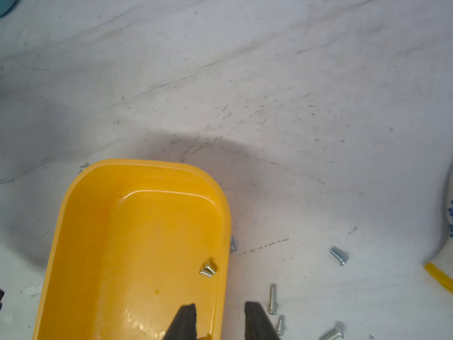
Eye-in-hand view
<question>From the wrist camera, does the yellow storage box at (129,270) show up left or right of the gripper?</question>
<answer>left</answer>
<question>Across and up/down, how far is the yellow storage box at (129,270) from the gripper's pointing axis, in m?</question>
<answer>0.105m to the left and 0.103m down</answer>
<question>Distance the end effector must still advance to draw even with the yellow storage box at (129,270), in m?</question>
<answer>0.127m</answer>
